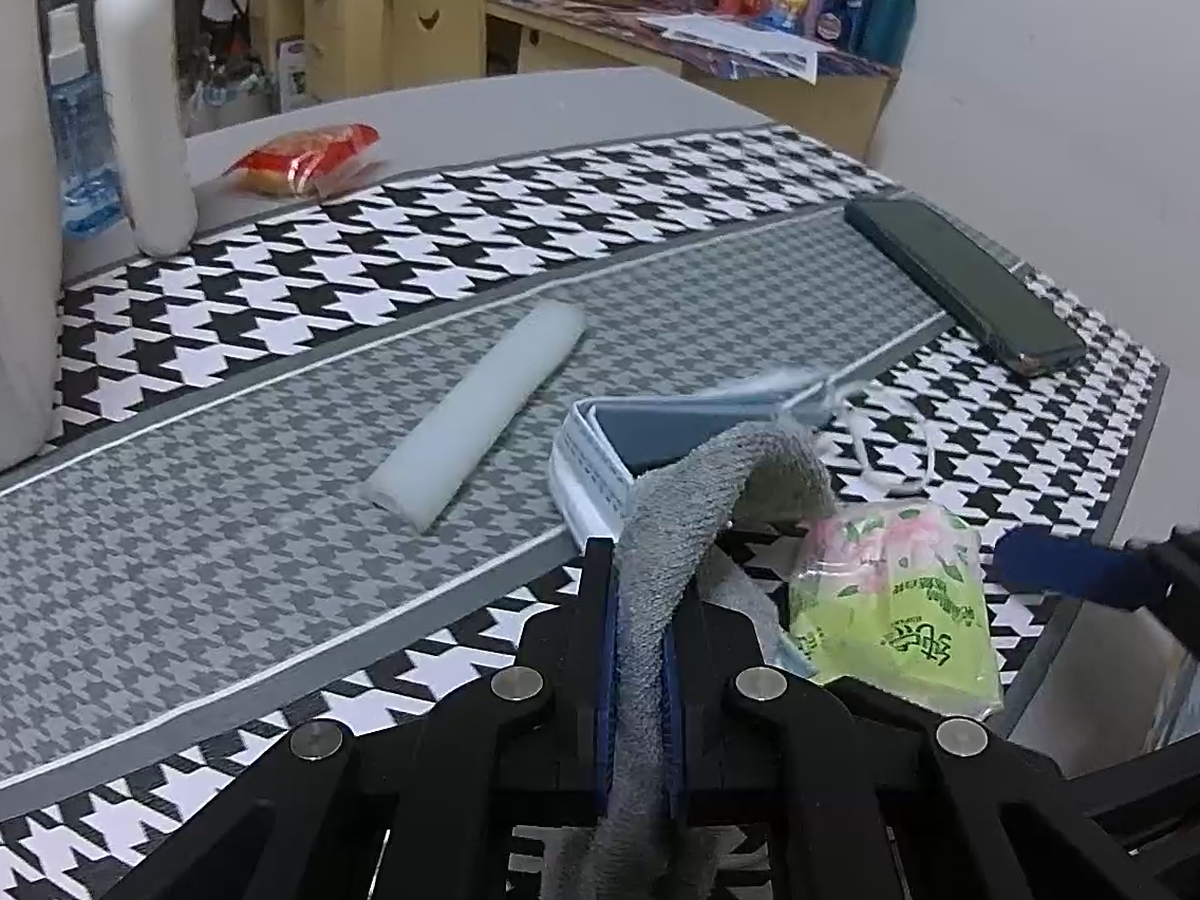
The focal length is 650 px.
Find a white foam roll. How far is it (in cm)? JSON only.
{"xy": [477, 414], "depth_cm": 19.8}
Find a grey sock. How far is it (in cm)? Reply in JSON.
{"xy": [683, 530], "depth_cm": 10.1}
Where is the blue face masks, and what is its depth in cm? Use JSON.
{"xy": [683, 419], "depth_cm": 17.1}
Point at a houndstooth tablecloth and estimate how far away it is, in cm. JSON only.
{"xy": [102, 604], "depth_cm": 12.9}
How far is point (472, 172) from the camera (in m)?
0.35
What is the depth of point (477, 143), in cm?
38.6
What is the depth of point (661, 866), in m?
0.09
